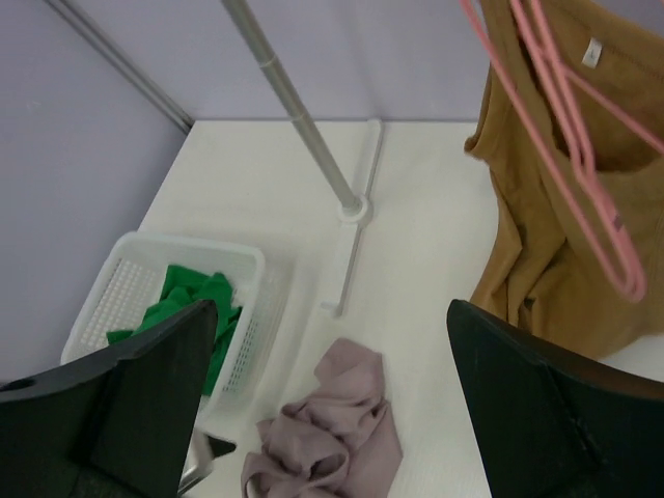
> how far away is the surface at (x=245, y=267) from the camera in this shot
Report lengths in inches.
26.5 in.
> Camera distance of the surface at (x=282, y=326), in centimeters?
66.8 cm.
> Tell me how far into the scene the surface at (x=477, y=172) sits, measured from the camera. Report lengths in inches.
25.6 in.
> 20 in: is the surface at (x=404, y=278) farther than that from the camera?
Yes.
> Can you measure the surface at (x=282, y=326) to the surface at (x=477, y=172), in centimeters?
40.2 cm.
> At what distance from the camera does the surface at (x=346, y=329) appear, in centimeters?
62.3 cm.
